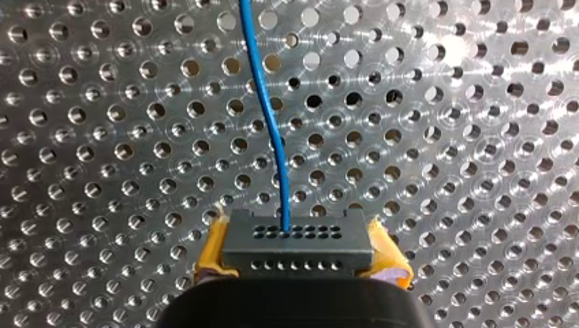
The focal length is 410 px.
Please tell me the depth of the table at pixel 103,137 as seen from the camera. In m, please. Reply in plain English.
The depth is 0.213 m.

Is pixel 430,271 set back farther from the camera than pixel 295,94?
yep

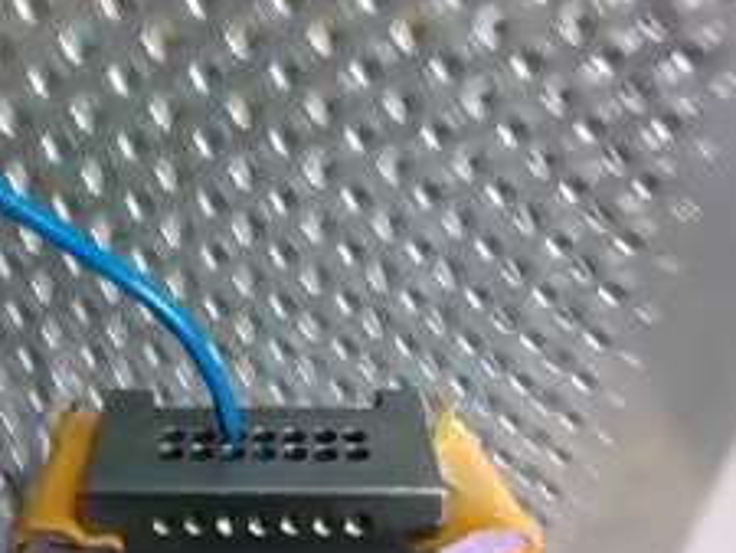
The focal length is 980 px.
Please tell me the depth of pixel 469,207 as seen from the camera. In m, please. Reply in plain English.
The depth is 0.282 m.

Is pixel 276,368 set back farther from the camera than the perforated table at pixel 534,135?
yep

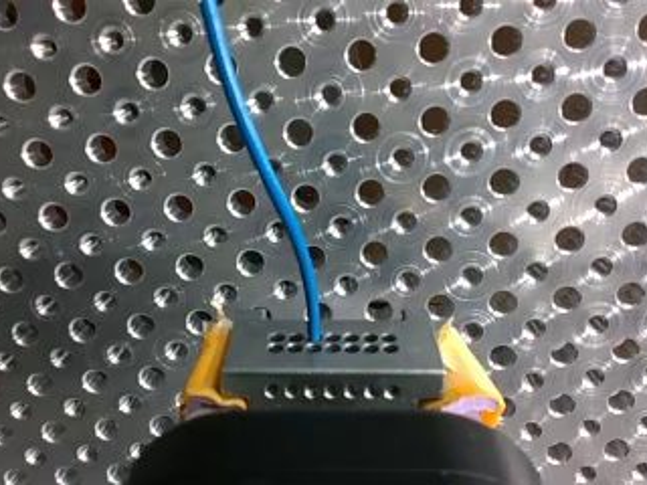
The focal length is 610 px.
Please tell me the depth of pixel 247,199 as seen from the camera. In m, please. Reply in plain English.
The depth is 0.194 m.

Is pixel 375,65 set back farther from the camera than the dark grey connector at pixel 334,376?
yep

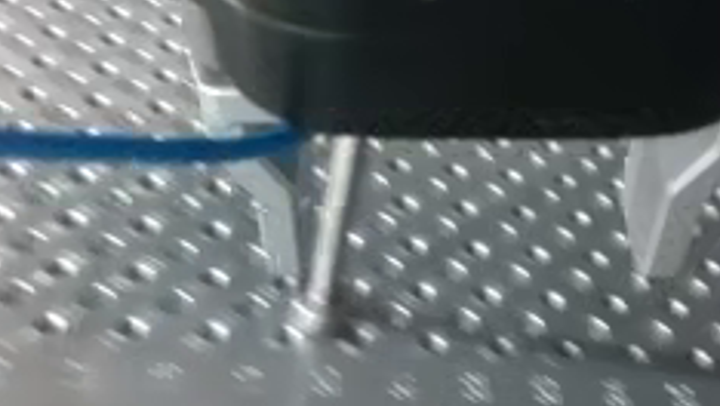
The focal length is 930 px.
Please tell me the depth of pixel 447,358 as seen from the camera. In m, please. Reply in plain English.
The depth is 0.252 m.

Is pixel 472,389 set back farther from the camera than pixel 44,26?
nope

